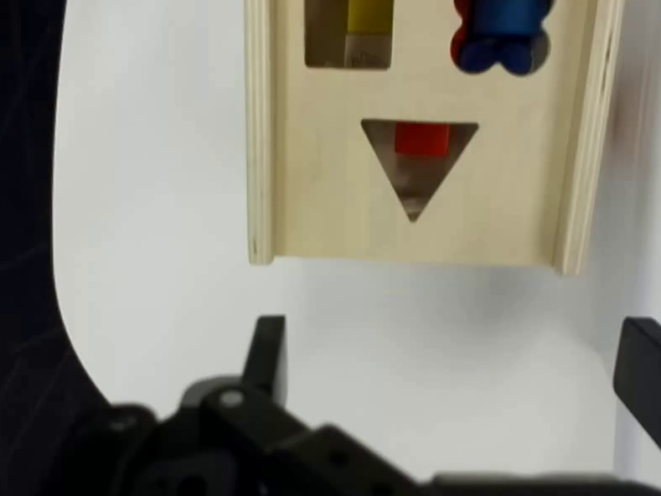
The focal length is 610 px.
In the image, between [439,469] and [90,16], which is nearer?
[90,16]

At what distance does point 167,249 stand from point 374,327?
147mm

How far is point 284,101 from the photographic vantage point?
259 millimetres

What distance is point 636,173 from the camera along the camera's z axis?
0.358m

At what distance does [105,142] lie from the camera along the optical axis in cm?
39.1

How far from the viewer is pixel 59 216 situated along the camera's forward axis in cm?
40.4

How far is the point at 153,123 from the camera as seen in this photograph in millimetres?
385

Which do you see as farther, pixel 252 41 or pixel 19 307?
pixel 19 307

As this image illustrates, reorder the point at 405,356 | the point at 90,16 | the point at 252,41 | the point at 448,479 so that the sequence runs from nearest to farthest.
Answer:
the point at 448,479 < the point at 252,41 < the point at 90,16 < the point at 405,356

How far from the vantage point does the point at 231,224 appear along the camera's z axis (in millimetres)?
399

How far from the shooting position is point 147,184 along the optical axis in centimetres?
39.6

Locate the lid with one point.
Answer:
(330, 193)

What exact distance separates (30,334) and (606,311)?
1204 mm

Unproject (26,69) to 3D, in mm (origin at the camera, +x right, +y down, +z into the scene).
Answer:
(-559, -327, 1147)

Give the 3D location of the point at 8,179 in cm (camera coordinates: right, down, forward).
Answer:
(-62.2, -13.2, 119.9)

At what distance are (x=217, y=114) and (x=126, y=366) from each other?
0.188 metres

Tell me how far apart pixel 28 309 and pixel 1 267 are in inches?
3.92

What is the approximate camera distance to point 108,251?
410 millimetres
